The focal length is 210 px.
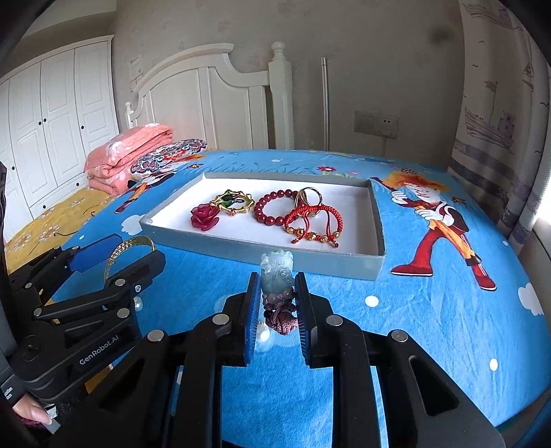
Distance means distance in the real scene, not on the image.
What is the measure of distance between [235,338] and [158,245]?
9.07 inches

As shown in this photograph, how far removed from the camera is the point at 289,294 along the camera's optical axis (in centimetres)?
11.1

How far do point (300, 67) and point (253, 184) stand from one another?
0.700 meters

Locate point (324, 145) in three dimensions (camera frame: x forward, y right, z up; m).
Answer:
(0.842, 0.200, 0.348)

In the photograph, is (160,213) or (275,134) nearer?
(160,213)

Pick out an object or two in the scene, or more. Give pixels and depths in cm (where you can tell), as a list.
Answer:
- pale jade pendant (277, 271): 12.1 cm
- tray (261, 251)

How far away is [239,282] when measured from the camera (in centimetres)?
19.6

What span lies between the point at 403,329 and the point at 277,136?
0.865 m

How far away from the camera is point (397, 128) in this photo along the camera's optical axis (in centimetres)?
65.4

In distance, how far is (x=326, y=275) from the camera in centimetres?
19.6

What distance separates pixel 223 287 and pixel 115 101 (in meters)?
2.451

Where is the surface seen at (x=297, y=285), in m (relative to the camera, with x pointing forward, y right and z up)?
(0.106, 0.011, -0.030)

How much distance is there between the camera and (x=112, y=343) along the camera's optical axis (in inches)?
2.61

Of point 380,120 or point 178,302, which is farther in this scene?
point 380,120

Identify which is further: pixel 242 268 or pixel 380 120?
pixel 380 120

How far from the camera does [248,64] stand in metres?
0.775

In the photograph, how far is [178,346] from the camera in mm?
63

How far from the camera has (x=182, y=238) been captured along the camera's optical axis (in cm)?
22.4
